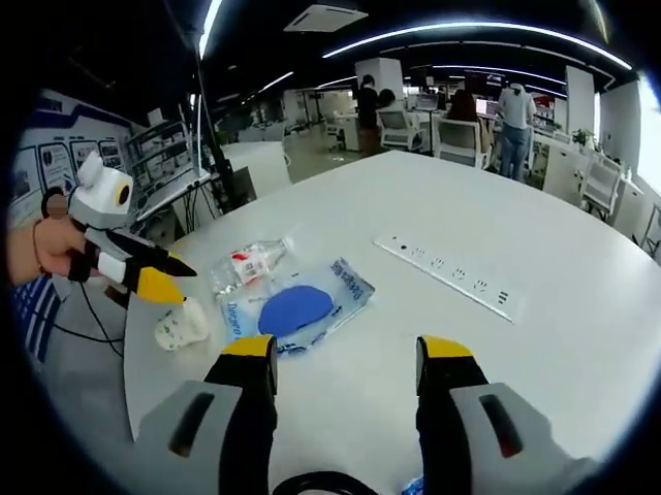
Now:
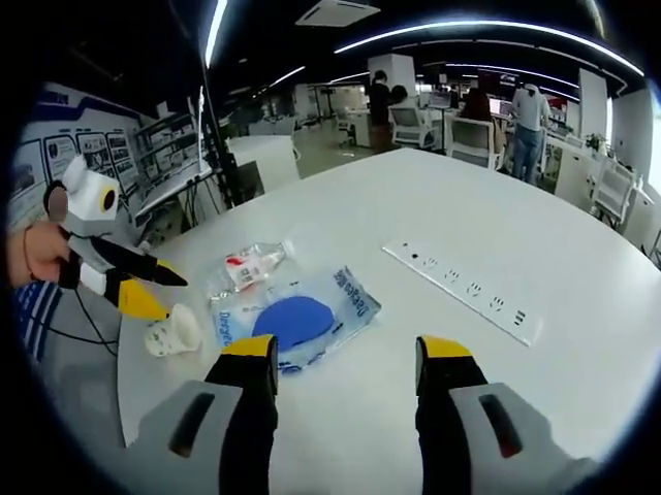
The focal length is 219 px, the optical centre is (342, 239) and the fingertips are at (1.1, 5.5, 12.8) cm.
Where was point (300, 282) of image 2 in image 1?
[300, 273]
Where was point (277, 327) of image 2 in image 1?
[281, 314]
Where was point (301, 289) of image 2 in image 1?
[301, 279]
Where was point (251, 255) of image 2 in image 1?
[254, 251]
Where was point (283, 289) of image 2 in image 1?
[285, 280]
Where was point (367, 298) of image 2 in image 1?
[361, 283]
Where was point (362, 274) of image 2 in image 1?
[356, 263]
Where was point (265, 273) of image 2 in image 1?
[267, 268]
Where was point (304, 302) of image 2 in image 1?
[305, 290]
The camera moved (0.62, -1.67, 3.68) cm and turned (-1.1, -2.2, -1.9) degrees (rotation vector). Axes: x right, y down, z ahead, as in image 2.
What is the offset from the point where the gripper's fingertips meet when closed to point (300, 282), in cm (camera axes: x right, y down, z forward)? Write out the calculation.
In image 1: (300, 273)
Lens distortion: small
Corrected for the turn = (300, 273) rotated by (1.1, 2.2, 1.9) degrees = (308, 267)
Parallax in y = 267 - 282 = -15 px
Pixels from centre = 267 - 239 = 28 px
Depth = (focal length · move down - pixels from centre · move ahead) / parallax = (219 · (-1.67) - 28 · 3.68) / (-15) = (-365.73 - 103.04) / (-15) = -468.77 / (-15) = 31.3 cm
Right of the camera ≈ -6.2 cm
Down from the camera ≈ 6.3 cm
Offset = (right, down, depth) - fingertips = (-6.2, 6.3, 31.3) - (1.1, 5.5, 12.8) = (-7.3, 0.8, 18.5) cm
Between the fingers? no
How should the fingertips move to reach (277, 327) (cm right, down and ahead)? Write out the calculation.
In image 1: (281, 314)
Lens distortion: too large to triangulate
Depth ≈ 25.5 cm
Right of the camera ≈ -8.4 cm
Down from the camera ≈ 11.3 cm
Offset = (right, down, depth) - fingertips = (-8.4, 11.3, 25.5) - (1.1, 5.5, 12.8) = (-9.5, 5.8, 12.7) cm
Between the fingers? no
